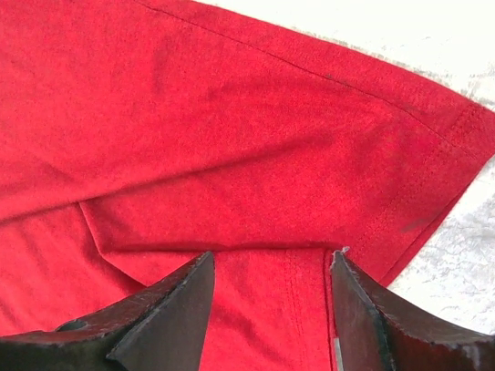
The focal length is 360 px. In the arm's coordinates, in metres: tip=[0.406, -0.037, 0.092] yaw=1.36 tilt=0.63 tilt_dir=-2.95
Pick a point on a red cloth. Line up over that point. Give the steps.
Red cloth: at (160, 132)
Spot straight below the gripper: (311, 210)
Gap right in the picture ≈ -0.100 m
Gap up in the picture ≈ 0.045 m
Picture right, in the arm's axes = (cos(yaw), sin(yaw)) = (cos(1.36), sin(1.36)) = (0.209, 0.978)
Picture up, in the arm's axes = (-sin(yaw), cos(yaw)) = (-0.978, 0.209)
Move = gap right × picture right + gap up × picture up = -0.100 × (0.209, 0.978) + 0.045 × (-0.978, 0.209) = (-0.065, -0.088) m
Goal = tip + move = (0.406, -0.037) + (-0.065, -0.088) = (0.341, -0.125) m
Distance to move = √((-0.065)² + (-0.088)²) = 0.109 m
Already lined up (within 0.02 m)? 0.109 ≥ 0.02, so no
